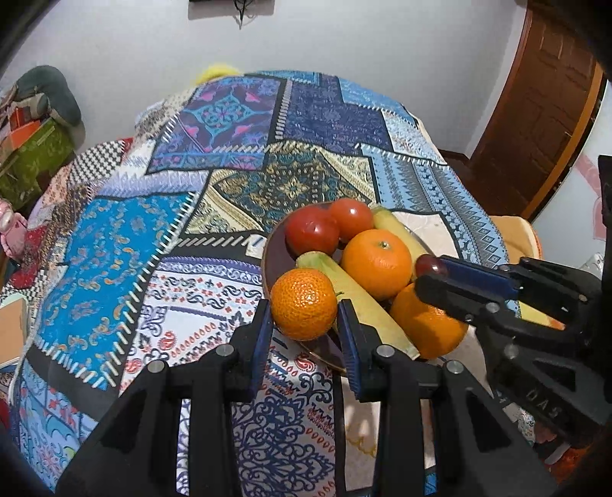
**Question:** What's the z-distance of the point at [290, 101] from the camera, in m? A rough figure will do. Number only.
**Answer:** 0.37

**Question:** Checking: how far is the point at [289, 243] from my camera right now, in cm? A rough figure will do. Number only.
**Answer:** 20

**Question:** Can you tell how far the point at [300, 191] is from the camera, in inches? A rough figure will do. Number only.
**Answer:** 11

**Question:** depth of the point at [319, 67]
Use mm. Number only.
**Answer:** 1021

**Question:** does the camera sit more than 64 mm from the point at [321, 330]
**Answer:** Yes.

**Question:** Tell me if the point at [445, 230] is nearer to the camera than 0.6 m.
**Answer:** Yes.

